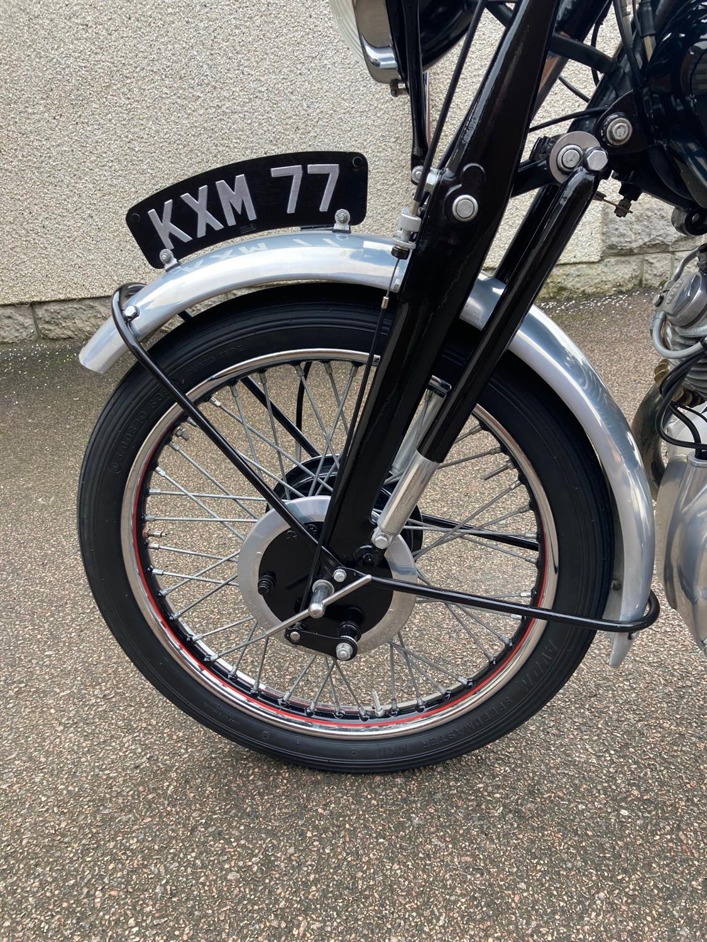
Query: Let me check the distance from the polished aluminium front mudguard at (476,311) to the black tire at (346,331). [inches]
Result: 6.0 inches or so.
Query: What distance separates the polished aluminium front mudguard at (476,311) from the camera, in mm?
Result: It's roughly 1111 millimeters from the lens.
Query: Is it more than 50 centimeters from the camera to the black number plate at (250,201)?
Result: Yes
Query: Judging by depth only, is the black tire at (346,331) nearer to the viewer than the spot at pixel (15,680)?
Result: Yes
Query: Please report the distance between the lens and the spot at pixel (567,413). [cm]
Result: The spot at pixel (567,413) sits about 115.2 centimeters away.
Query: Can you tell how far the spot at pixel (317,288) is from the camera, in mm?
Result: It's about 1167 millimeters away.
